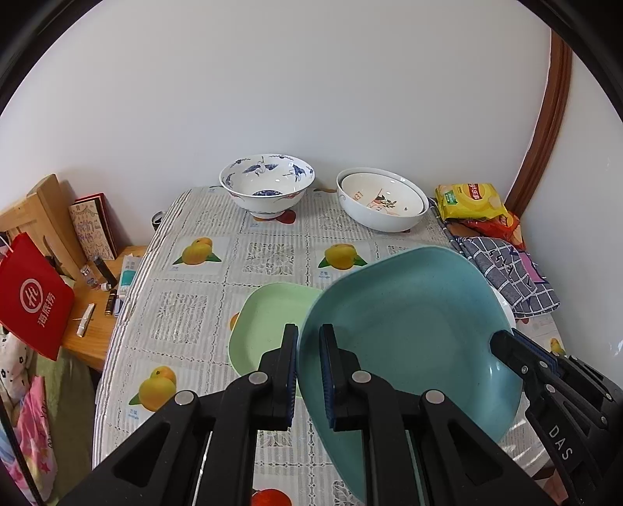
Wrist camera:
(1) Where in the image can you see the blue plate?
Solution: x=409, y=331
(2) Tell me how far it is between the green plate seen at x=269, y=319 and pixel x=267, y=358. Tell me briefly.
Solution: 21.8 centimeters
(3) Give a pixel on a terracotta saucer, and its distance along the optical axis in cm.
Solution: I can't spot any terracotta saucer.
